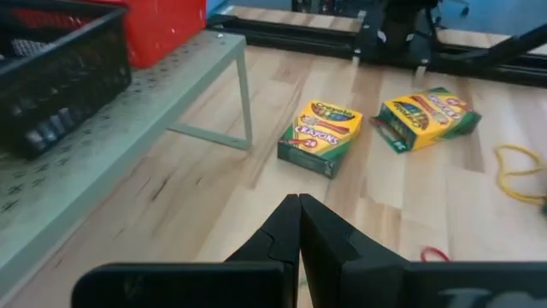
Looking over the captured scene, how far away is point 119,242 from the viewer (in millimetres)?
269

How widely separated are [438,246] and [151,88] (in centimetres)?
28.2

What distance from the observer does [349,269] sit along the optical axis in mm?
55

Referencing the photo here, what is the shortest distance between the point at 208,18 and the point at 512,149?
0.59 meters

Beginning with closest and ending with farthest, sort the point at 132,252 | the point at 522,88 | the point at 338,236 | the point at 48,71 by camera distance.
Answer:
the point at 338,236 → the point at 48,71 → the point at 132,252 → the point at 522,88

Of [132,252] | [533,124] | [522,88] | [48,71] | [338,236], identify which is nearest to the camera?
[338,236]

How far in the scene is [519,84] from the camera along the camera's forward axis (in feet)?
1.40

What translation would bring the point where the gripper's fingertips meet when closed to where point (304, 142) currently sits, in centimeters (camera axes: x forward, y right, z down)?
(20.8, 2.3, -3.5)

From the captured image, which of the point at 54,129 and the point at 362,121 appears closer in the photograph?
the point at 54,129

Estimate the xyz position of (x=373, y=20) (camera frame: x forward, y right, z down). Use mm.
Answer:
(537, 192, -265)

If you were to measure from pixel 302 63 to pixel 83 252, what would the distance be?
0.42m

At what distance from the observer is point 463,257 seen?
0.25 m

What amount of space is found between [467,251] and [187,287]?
11.65 inches

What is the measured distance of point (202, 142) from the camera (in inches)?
14.26

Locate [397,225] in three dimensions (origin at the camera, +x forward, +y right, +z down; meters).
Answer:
(0.272, 0.121, 0.068)

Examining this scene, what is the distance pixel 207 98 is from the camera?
0.43 m

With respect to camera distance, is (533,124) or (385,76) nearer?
(533,124)

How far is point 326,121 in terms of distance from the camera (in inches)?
13.44

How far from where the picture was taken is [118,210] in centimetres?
29.4

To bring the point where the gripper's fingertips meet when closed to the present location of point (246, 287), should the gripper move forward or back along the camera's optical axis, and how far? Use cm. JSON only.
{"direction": "back", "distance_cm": 7.4}

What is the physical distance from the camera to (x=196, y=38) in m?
0.26

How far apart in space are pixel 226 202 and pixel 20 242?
18.5cm

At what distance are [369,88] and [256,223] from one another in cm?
28.6

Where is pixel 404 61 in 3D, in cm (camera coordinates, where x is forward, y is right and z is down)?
(44.8, 21.0, -15.5)

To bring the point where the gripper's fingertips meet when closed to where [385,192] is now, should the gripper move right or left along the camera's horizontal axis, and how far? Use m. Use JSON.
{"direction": "right", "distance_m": 0.110}

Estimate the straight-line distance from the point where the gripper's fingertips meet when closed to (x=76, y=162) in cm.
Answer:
13.1

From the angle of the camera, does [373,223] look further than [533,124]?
No
